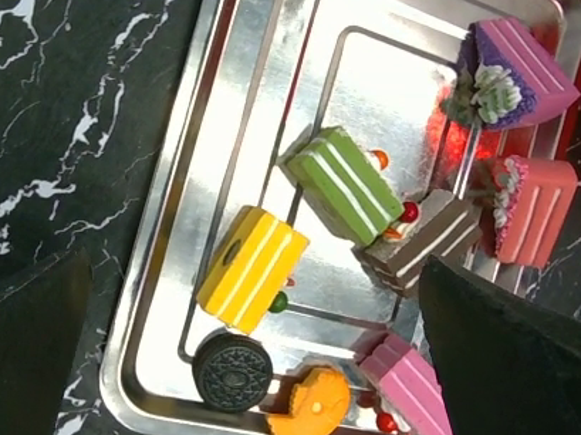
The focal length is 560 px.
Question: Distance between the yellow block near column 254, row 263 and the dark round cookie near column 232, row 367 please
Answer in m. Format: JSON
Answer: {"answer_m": 0.065}

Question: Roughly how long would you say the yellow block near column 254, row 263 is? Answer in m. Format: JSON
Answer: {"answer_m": 0.062}

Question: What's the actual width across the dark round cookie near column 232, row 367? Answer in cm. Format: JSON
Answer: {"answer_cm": 4.6}

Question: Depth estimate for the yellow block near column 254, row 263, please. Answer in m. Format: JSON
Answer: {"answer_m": 0.306}

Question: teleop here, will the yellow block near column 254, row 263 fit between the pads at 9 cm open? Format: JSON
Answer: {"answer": true}

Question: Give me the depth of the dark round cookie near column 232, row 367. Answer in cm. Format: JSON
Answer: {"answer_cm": 32.0}

